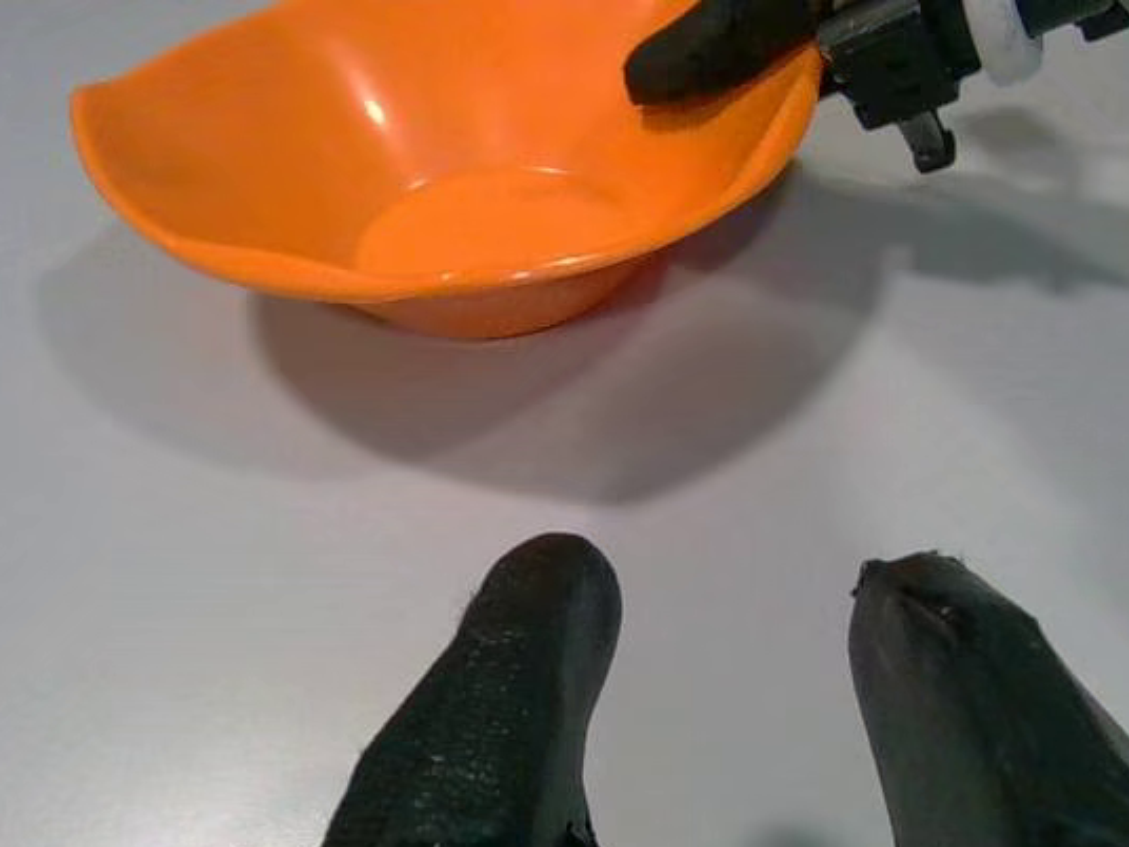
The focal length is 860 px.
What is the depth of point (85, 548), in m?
0.20
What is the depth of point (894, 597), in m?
0.09
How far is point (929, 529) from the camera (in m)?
0.20
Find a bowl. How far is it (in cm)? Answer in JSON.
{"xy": [443, 171], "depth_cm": 29.9}
